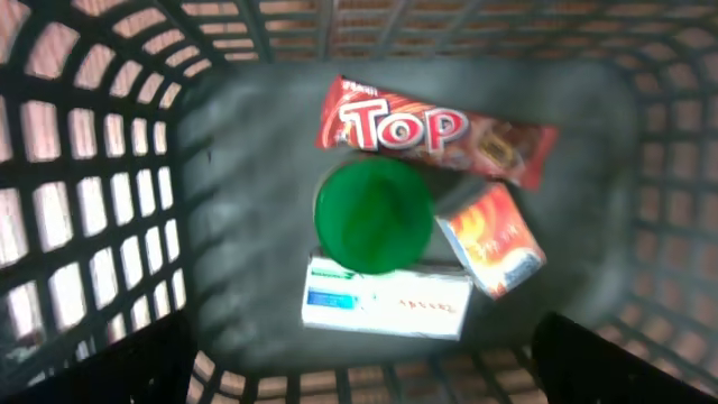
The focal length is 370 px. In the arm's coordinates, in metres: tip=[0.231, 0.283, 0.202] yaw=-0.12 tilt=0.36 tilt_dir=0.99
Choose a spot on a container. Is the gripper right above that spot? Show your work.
Container: pixel (374, 216)
Where the gripper would land: (327, 238)
Offset right in the image ≈ 0.025 m
Offset up in the image ≈ 0.013 m
Image right, in the arm's axes = (cos(yaw), sin(yaw)) = (cos(-0.12), sin(-0.12)) = (0.993, -0.120)
Image up, in the arm's axes = (-sin(yaw), cos(yaw)) = (0.120, 0.993)
Move = offset right * image right + offset up * image up = 0.025 * (0.993, -0.120) + 0.013 * (0.120, 0.993) = (0.026, 0.010) m
Target = tip + move = (0.231, 0.283) + (0.026, 0.010) = (0.257, 0.293) m
Length of the move = sqrt(0.026^2 + 0.010^2) = 0.028 m
Lined up (within 0.02 m)? 0.028 >= 0.02, so no
